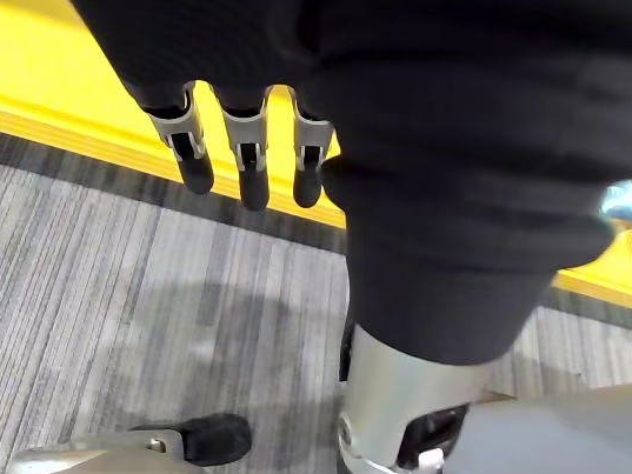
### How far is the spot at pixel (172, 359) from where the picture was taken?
0.586 m

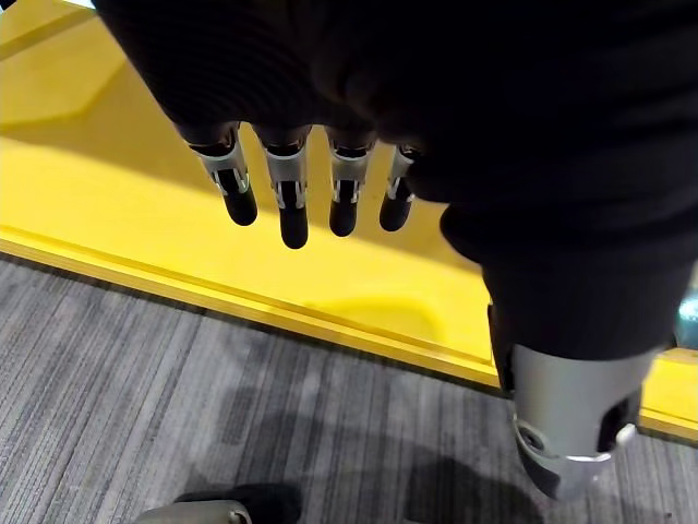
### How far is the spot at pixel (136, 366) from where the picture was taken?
0.525 m

